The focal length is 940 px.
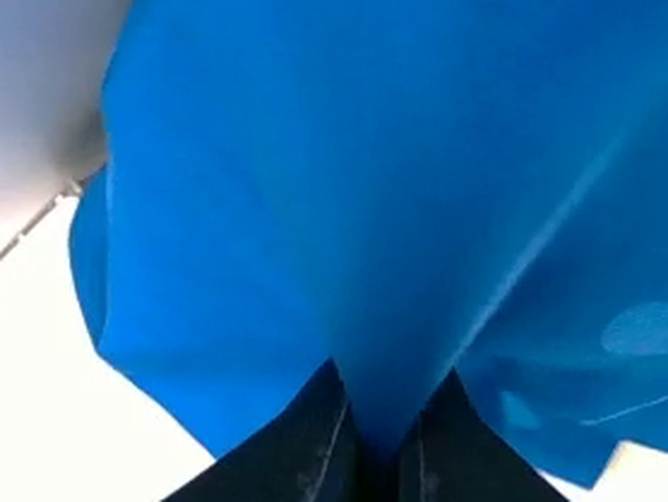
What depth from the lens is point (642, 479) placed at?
0.787ft

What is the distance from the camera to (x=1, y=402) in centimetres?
38.8

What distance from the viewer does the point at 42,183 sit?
284 millimetres

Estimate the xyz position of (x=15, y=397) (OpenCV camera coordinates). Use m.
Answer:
(-0.124, 0.058, 0.382)

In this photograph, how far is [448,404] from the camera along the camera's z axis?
0.111 m

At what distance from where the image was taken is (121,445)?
1.167 feet

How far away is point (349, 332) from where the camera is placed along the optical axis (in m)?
0.129

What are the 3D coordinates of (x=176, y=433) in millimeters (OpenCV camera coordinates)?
(-54, 64, 335)

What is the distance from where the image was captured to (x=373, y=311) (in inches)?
5.16

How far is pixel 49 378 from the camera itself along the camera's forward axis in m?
0.365

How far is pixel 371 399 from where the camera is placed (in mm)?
121

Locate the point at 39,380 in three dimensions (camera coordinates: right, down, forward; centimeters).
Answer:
(-11.1, 4.9, 36.9)
